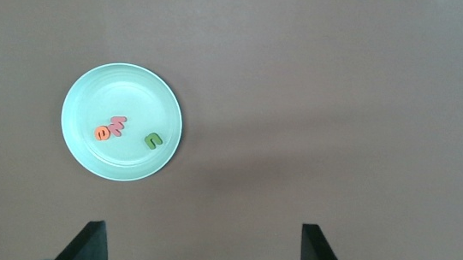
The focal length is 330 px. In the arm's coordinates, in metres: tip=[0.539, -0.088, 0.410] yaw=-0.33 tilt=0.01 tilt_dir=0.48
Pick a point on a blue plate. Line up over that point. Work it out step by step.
Blue plate: at (119, 149)
Where the gripper would land: (218, 118)
Gap right in the picture: about -0.172 m
Gap up in the picture: about -0.049 m
Picture right, in the arm's axes = (cos(yaw), sin(yaw)) = (cos(-0.33), sin(-0.33)) = (0.946, -0.324)
Picture up, in the arm's axes = (-sin(yaw), cos(yaw)) = (0.324, 0.946)
Move = gap right * picture right + gap up * picture up = -0.172 * (0.946, -0.324) + (-0.049) * (0.324, 0.946) = (-0.179, 0.009) m
New position = tip + move = (0.539, -0.088) + (-0.179, 0.009) = (0.360, -0.079) m
Distance to move = sqrt((-0.179)^2 + 0.009^2) = 0.179 m
Lined up already (within 0.02 m)? 0.179 >= 0.02, so no
